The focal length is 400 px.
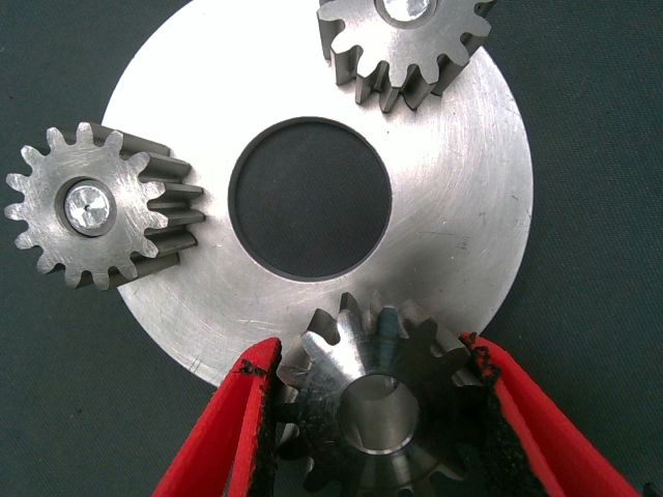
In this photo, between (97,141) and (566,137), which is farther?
(566,137)

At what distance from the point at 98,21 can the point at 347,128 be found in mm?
89

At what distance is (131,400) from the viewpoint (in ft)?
0.460

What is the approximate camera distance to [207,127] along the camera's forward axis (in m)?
0.122

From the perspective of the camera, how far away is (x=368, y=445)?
7.6 cm

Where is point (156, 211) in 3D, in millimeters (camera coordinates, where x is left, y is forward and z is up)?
(46, 100, 8)

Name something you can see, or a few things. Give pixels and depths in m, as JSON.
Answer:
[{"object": "round plate", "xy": [445, 238], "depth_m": 0.124}]

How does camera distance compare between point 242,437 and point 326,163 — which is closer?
point 242,437

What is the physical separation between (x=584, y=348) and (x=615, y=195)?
5.3 cm

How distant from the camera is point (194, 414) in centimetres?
14.0

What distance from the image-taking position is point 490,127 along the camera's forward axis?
4.70 inches

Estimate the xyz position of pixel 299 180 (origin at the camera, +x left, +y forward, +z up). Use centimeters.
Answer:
(1.2, 13.0, 2.0)

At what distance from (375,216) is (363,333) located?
0.194 ft

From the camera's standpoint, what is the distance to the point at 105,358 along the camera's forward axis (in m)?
0.139

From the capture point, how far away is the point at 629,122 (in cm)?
12.7

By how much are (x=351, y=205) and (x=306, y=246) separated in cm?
2.0

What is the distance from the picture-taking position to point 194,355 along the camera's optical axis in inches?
5.15

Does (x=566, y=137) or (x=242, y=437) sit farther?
(x=566, y=137)
